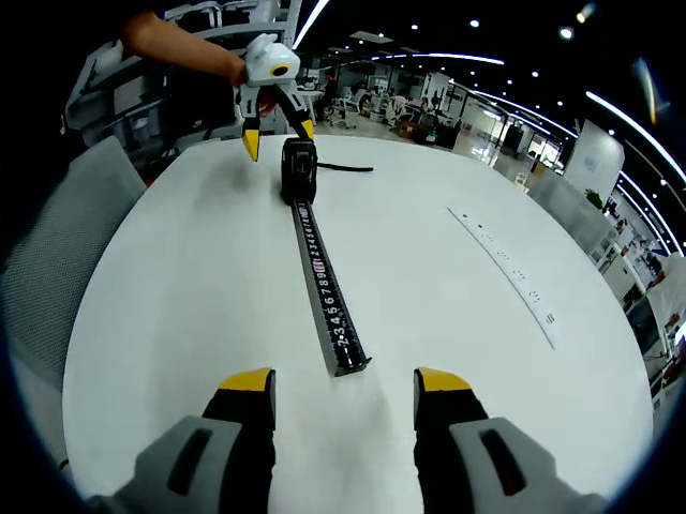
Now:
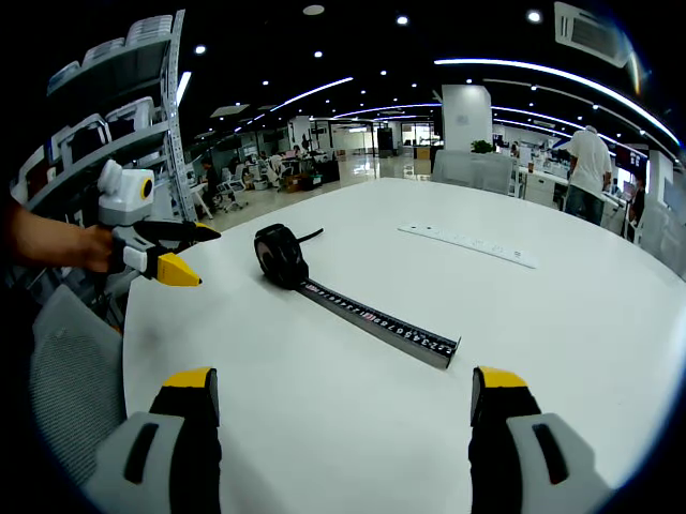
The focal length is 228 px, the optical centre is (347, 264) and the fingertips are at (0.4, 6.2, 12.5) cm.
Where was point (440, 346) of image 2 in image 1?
[346, 348]
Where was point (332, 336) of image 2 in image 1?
[275, 265]
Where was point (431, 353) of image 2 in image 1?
[331, 347]
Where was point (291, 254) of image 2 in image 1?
[298, 169]
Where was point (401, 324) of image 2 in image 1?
[337, 295]
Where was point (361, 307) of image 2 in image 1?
[322, 254]
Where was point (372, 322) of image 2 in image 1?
[314, 275]
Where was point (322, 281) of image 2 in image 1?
[322, 211]
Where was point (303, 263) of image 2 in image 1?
[313, 186]
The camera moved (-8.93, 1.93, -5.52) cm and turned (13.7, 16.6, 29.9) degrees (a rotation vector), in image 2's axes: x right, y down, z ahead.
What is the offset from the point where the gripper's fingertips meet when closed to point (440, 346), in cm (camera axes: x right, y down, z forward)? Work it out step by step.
Match in image 1: (346, 348)
Lens distortion: too large to triangulate
Depth ~ 19.1 cm
Right of the camera ~ 8.7 cm
Down from the camera ~ 7.8 cm
From the fingertips = (right, down, depth) - fingertips = (8.7, 7.8, 19.1) - (0.4, 6.2, 12.5) = (8.3, 1.6, 6.6) cm
Between the fingers? no
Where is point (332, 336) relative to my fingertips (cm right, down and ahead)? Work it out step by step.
Match in image 1: (275, 265)
Lens distortion: small
Corrected for the turn = (275, 265) rotated by (-13.7, -16.6, -29.9) degrees = (218, 386)
Parallax in x = 218 - 332 = -114 px
Pixels from centre = 218 - 347 = -129 px
Depth = (focal length * move right - pixels from centre * move ahead) / parallax = (228 * (-8.93) - (-129) * (-5.52)) / (-114) = (-2036.04 - 712.08) / (-114) = -2748.12 / (-114) = 24.1 cm
Right of the camera ~ -1.6 cm
Down from the camera ~ 8.0 cm
From the fingertips = (right, down, depth) - fingertips = (-1.6, 8.0, 24.1) - (0.4, 6.2, 12.5) = (-2.0, 1.8, 11.6) cm
Between the fingers? no
